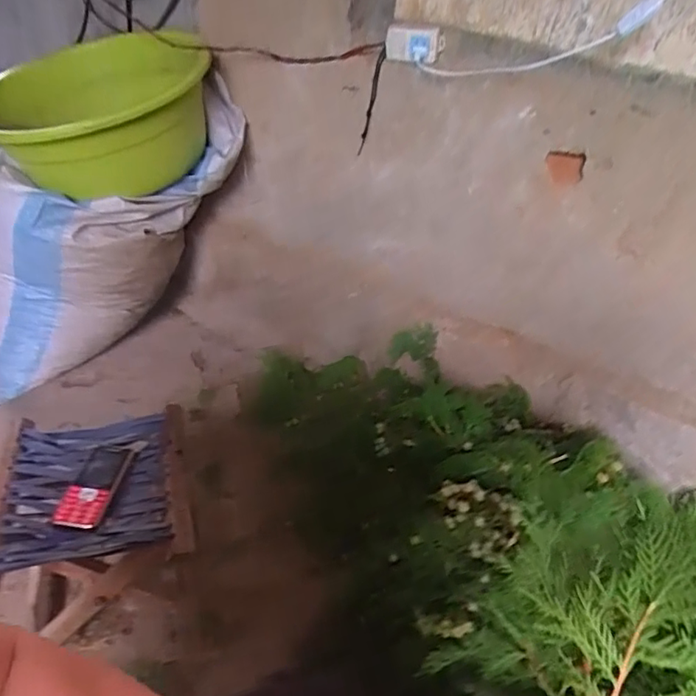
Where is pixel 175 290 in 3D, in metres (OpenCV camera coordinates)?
(-0.406, -0.137, 1.330)

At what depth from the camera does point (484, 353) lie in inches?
42.93

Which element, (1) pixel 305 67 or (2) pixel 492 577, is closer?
(2) pixel 492 577

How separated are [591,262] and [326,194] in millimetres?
559

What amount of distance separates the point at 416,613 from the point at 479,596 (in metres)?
0.092

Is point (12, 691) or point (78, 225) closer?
point (12, 691)

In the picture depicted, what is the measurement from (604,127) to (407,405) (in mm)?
547

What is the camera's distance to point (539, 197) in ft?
3.171

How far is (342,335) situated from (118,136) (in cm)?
57.5

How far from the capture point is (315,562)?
89.7 centimetres

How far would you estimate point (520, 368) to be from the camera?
107.3 cm

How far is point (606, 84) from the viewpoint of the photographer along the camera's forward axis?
880mm

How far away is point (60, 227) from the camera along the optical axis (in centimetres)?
98.0

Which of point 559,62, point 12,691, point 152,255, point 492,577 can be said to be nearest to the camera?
point 12,691

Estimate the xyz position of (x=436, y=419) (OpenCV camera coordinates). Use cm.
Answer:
(14.9, 12.1, 95.5)

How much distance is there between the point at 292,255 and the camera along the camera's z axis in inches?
47.52

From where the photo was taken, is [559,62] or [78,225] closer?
[559,62]

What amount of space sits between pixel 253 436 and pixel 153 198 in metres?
0.493

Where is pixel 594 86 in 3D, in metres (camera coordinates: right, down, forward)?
(0.386, -0.410, 0.883)

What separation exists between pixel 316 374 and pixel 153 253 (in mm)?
417

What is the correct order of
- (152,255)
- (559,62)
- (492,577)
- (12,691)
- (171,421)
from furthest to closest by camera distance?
(152,255) > (559,62) > (171,421) > (492,577) > (12,691)

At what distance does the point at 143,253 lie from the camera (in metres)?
1.088

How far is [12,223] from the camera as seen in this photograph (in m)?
0.984
